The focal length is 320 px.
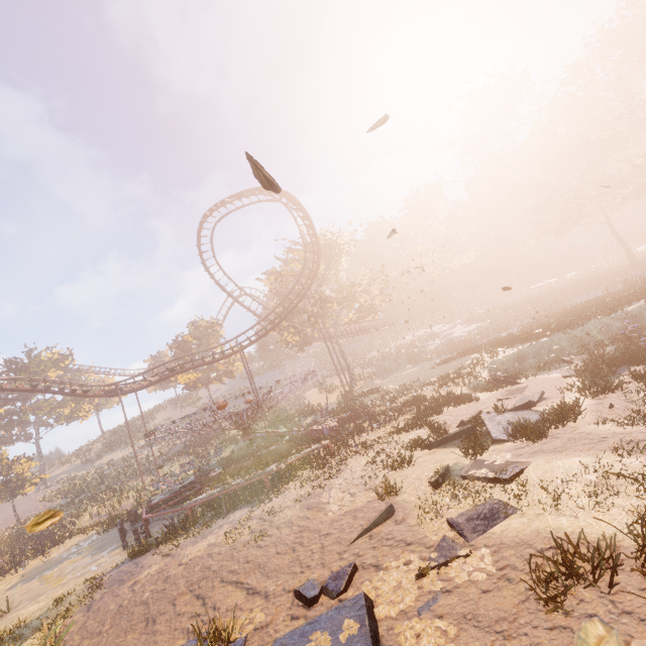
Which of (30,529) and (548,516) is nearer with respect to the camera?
(30,529)

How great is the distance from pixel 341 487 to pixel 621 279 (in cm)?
4712

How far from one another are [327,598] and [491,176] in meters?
65.3

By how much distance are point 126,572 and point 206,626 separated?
578 cm

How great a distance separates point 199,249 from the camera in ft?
108

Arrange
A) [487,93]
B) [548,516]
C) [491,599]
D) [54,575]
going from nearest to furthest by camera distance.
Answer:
[491,599], [548,516], [54,575], [487,93]

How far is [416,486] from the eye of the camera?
8.54 meters

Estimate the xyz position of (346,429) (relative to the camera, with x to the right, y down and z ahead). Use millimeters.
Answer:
(1404, 6305, 19125)

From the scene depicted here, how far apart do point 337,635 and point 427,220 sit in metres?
66.4

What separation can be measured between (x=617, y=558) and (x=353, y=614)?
3.44 m

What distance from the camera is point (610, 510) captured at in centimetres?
498

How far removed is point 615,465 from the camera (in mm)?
6039

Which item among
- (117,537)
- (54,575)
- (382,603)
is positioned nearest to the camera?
(382,603)

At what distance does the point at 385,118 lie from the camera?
4027 millimetres

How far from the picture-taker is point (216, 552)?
28.3 ft

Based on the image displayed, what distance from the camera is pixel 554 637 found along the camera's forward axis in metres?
3.48

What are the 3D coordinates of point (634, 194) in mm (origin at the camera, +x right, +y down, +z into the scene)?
(46064, -19038, 47781)

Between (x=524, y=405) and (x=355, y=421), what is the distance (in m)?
11.0

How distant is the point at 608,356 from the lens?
13.0 metres

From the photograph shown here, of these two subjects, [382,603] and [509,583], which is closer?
[509,583]

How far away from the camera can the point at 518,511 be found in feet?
19.2

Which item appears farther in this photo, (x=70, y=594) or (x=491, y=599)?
(x=70, y=594)

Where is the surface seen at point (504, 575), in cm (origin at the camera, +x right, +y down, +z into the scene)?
(256, 357, 456)
